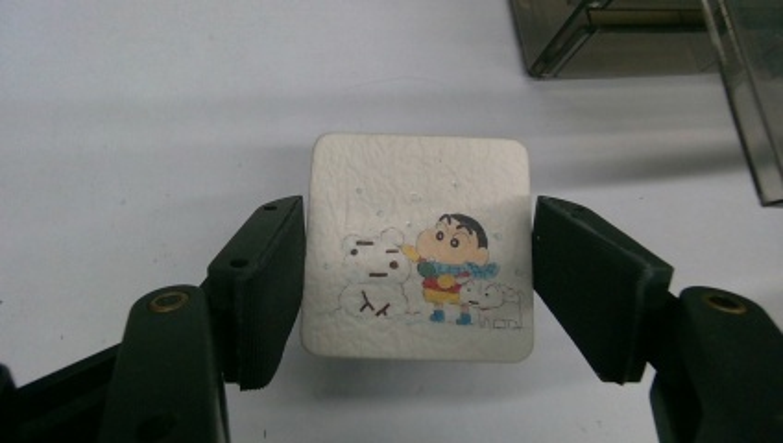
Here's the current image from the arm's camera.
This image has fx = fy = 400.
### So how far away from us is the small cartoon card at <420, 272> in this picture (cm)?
9.0 cm

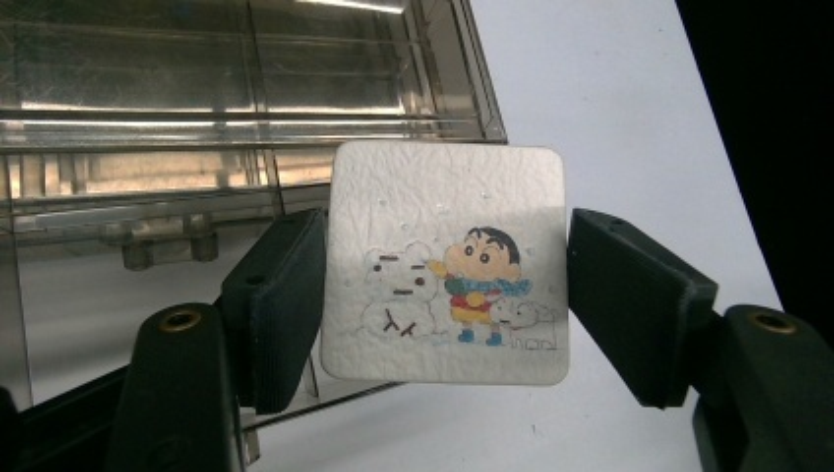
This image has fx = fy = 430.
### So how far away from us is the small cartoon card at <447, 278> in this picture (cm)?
8.8 cm

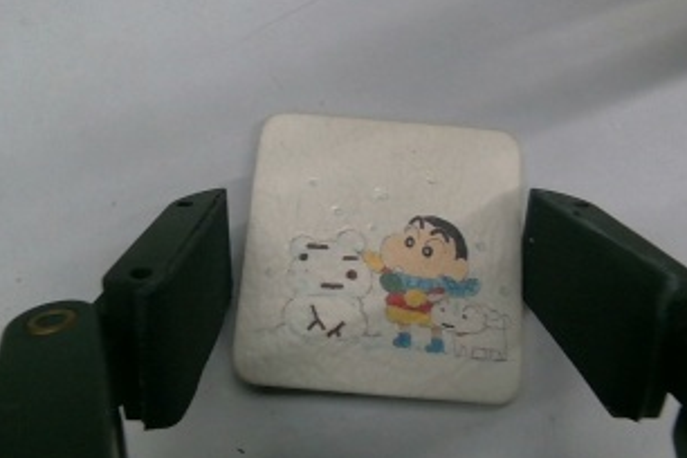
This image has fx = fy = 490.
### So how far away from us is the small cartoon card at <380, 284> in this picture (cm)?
8.6 cm

